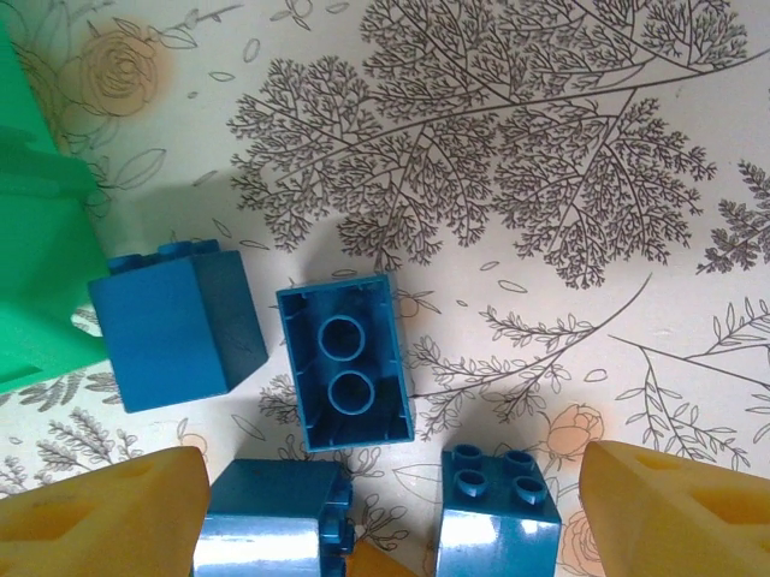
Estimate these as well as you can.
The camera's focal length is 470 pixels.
Is the right half of the image free of the blue lego at (501, 522)?
No

Suppose another picture is butted against this photo's right edge. Is the blue lego at (501, 522) nearer that shared border than the opposite edge?
Yes

